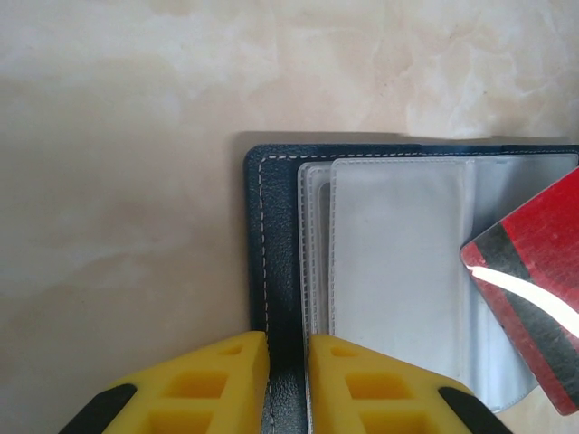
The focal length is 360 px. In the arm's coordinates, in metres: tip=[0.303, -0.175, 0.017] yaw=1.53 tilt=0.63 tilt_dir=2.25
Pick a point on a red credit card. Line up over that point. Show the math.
Red credit card: at (521, 262)
Spot straight below the gripper: (286, 349)
Offset right in the picture ≈ 0.077 m
Offset up in the picture ≈ 0.019 m
Picture right, in the arm's axes = (cos(yaw), sin(yaw)) = (cos(1.53), sin(1.53)) = (0.041, 0.999)
Picture up, in the arm's axes = (-sin(yaw), cos(yaw)) = (-0.999, 0.041)
Move = offset right × picture right + offset up × picture up = 0.077 × (0.041, 0.999) + 0.019 × (-0.999, 0.041) = (-0.016, 0.078) m
Target = tip + move = (0.303, -0.175) + (-0.016, 0.078) = (0.287, -0.097) m
Length of the move = √((-0.016)² + 0.078²) = 0.080 m
Lined up before the move (within 0.02 m)? 0.080 ≥ 0.02, so no
